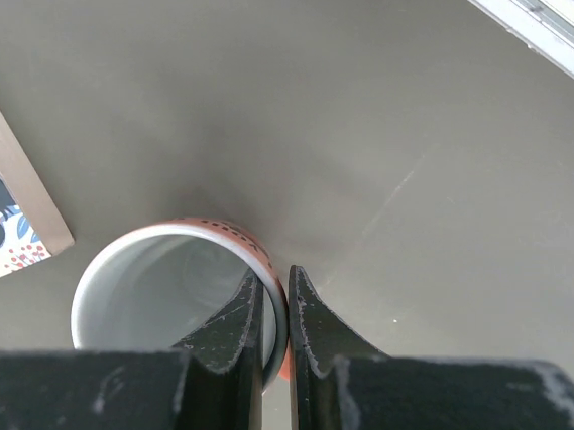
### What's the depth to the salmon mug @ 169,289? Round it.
18 cm

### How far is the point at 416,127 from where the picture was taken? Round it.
19 cm

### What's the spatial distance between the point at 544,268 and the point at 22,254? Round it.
27 cm

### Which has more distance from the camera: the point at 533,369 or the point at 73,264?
the point at 73,264

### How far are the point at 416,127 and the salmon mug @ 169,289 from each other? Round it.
14 cm

